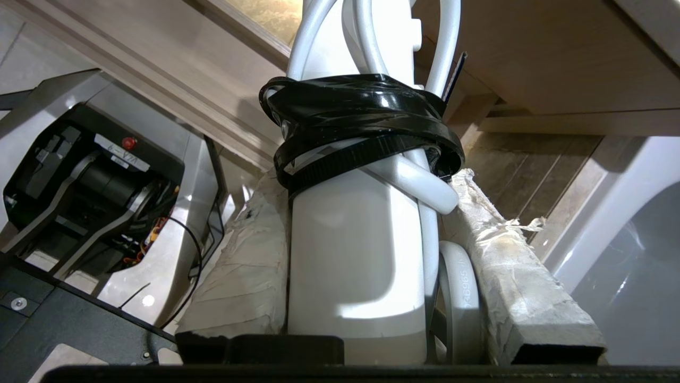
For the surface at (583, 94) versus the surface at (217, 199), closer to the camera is the surface at (583, 94).
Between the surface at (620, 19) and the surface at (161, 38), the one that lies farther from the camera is the surface at (161, 38).
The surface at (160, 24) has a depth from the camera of 68.7 centimetres.
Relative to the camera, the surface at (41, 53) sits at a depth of 87.4 centimetres.
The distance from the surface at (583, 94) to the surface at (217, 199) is 81.5 centimetres.
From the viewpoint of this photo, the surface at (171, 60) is 70.3 centimetres away.
